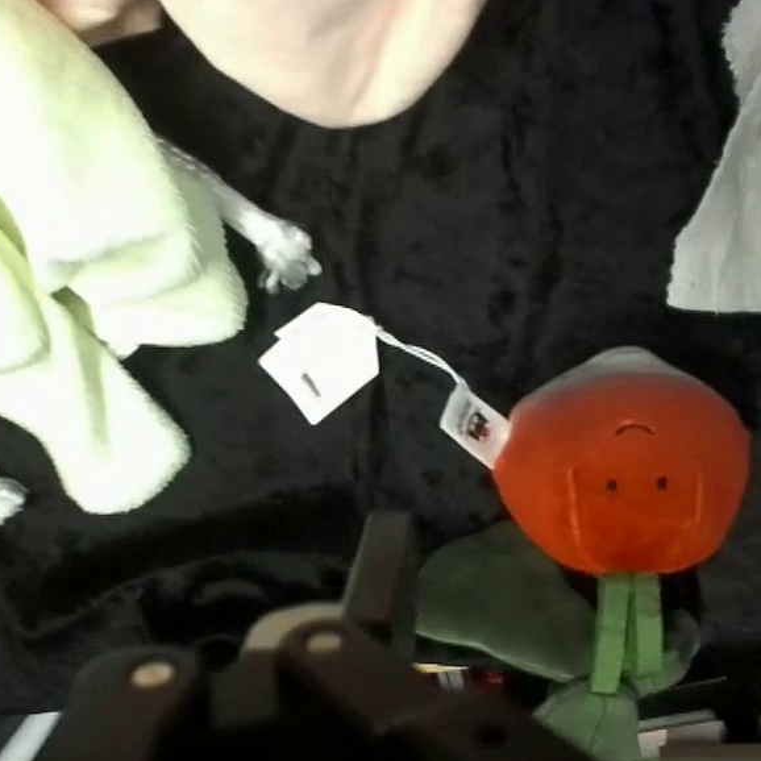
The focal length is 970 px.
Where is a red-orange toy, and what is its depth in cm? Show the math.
Pixel: (622, 464)
Endpoints: (512, 411), (731, 521)
Span in pixels = sqrt((731 - 512)**2 + (521 - 411)**2) = 245 px
Actual span ~ 7.9 cm
Depth = focal length * actual span / span in pixels = 970 * 7.9 / 245 = 31.3 cm
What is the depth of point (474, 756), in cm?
8.8
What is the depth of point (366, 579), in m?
0.133
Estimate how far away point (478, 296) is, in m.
0.342
